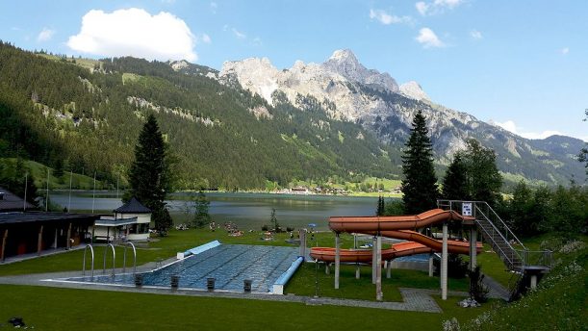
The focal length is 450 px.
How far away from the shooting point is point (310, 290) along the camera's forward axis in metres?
30.3

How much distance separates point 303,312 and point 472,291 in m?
11.2

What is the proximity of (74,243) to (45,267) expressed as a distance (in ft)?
46.1

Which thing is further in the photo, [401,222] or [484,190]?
[484,190]

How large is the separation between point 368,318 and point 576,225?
1593 inches

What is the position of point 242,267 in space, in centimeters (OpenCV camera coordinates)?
(-447, 898, 3928)

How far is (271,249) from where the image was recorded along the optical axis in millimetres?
52438

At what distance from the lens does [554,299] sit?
722 inches

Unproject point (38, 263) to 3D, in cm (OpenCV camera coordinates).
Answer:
(-2124, 810, 3719)

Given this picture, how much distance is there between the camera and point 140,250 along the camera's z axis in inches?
1863

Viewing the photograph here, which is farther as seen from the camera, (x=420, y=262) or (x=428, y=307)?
(x=420, y=262)

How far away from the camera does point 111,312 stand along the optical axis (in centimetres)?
2261

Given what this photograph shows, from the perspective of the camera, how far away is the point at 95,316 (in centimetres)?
2164

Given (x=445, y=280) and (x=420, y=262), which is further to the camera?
(x=420, y=262)

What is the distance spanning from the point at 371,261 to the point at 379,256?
7701 mm

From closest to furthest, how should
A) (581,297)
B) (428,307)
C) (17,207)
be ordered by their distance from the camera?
(581,297)
(428,307)
(17,207)

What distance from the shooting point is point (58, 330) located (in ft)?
61.8

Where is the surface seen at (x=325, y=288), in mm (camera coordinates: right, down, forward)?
(2207, 8528, 31156)

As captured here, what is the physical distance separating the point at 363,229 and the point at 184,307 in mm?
12155

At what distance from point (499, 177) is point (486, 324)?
2569 inches

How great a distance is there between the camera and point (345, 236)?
227 ft

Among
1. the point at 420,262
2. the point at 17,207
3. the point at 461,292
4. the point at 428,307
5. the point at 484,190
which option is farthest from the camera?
the point at 484,190

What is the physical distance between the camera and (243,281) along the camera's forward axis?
3097cm
